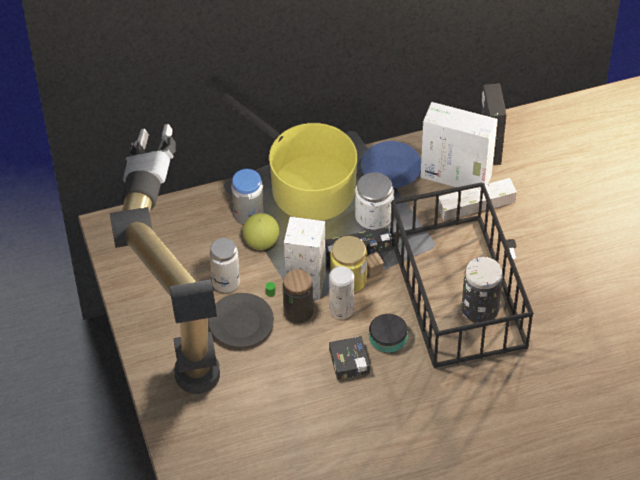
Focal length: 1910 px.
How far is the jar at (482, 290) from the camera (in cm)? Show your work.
Physical span ≈ 8.0 cm
Edges: (463, 288), (500, 292)
Apparent span = √((500 − 463)² + (292 − 288)²) = 37 px
Distance = focal length × physical span ÷ apparent span = 1910 × 8.0 ÷ 37 = 413.0 cm
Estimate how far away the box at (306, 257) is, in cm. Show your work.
Physical span ≈ 8.5 cm
Edges: (285, 258), (324, 257)
Apparent span = √((324 − 285)² + (258 − 257)²) = 39 px
Distance = focal length × physical span ÷ apparent span = 1910 × 8.5 ÷ 39 = 416.3 cm
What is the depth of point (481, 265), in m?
4.126
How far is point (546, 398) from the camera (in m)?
4.093
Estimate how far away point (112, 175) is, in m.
4.806
